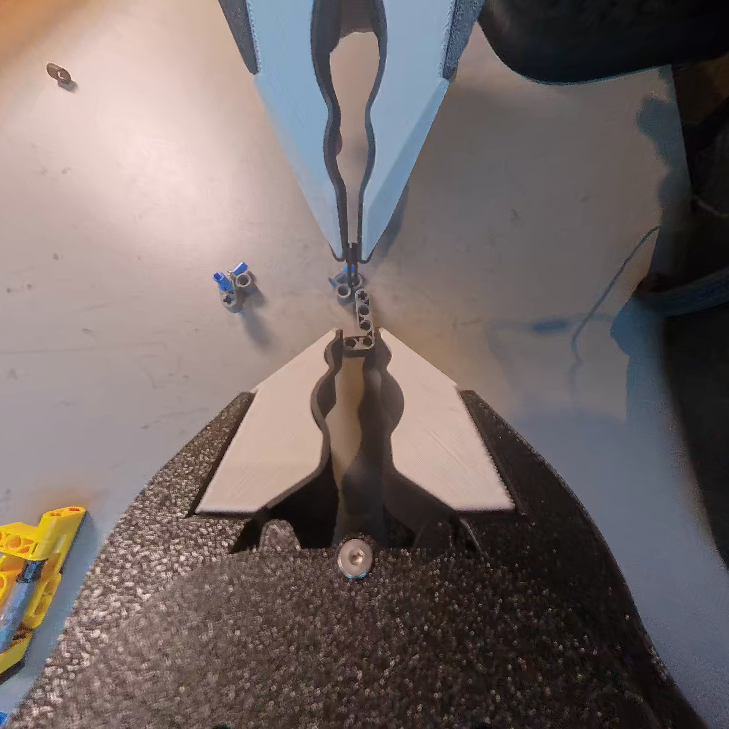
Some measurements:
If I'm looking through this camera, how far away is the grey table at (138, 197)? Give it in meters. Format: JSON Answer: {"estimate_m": 0.172}
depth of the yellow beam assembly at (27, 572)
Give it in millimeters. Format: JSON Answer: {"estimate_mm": 117}
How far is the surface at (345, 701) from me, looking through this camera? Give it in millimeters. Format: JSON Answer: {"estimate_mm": 38}
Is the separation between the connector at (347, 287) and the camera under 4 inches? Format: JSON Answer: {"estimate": false}
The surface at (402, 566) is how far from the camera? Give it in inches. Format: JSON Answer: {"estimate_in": 2.0}
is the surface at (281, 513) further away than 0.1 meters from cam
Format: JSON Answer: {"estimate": false}
